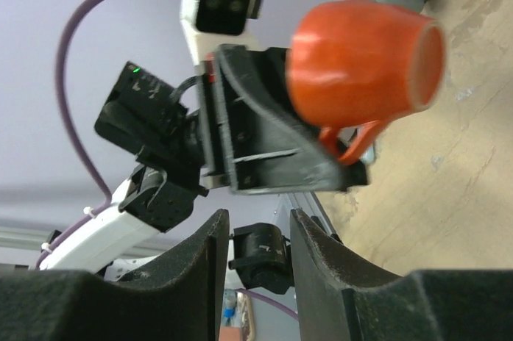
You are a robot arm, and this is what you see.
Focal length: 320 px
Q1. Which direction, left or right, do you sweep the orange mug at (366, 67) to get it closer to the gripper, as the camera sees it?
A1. Left

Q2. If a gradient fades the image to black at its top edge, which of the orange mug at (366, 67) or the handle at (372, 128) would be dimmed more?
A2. The orange mug

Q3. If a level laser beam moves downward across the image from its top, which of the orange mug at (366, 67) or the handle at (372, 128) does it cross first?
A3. The orange mug

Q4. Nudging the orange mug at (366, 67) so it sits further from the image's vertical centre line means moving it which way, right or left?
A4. Right

